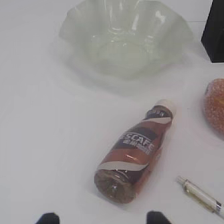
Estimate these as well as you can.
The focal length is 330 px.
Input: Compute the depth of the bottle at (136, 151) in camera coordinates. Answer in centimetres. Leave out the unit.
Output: 38.7
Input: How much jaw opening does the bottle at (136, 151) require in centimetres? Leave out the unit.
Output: 5.3
